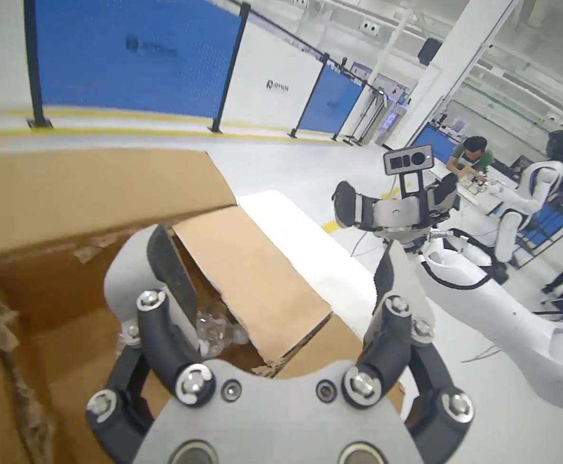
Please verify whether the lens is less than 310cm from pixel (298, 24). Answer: no
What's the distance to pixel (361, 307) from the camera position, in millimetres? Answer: Along the camera's viewing axis, pixel (361, 307) is 576mm out.
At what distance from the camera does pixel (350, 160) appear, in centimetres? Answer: Looking through the camera, pixel (350, 160) is about 382.6cm away.
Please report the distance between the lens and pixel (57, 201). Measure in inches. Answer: Pixel (57, 201) has a depth from the camera of 9.1in.
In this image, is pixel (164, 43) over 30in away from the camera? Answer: yes
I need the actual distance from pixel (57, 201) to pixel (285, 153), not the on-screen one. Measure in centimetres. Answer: A straight line from pixel (57, 201) to pixel (285, 153) would be 295.5cm long.
